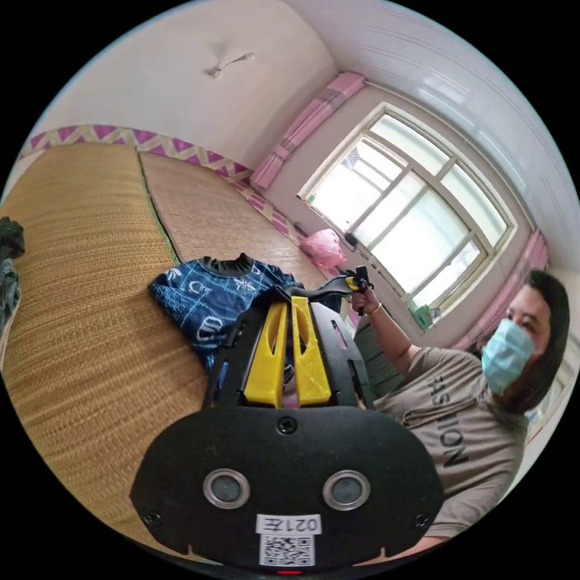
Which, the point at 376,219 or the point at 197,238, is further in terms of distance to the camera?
the point at 376,219

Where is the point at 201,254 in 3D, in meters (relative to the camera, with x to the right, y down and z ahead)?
(-0.274, -0.127, 0.466)

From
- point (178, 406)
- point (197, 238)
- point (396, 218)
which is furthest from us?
point (396, 218)

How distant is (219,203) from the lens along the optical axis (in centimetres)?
83.0

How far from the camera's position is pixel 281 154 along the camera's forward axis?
4.617 ft

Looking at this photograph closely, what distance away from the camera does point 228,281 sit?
17.23 inches

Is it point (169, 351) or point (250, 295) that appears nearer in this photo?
point (169, 351)

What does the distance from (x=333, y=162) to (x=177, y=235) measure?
1750 millimetres

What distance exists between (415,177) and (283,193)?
4.562 ft

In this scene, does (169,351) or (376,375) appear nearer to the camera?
(169,351)

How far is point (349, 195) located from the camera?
1.524 meters

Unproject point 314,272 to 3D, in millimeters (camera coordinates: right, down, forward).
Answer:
(133, -137, 993)

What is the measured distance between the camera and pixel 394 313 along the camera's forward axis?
144.5 centimetres

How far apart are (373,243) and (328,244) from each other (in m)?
0.693

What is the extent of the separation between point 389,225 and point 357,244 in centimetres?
38.7

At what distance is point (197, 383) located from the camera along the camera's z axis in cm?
23.8

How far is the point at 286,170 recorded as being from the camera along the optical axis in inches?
60.79

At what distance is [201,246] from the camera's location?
1.596 feet

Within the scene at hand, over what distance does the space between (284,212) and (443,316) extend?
1.934m

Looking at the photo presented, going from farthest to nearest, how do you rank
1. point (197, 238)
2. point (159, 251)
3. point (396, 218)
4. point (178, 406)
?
point (396, 218)
point (197, 238)
point (159, 251)
point (178, 406)

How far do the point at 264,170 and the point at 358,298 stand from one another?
1.731m

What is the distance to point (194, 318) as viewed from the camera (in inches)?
10.71

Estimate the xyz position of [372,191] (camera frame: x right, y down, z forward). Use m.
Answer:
(0.808, -1.044, 1.412)
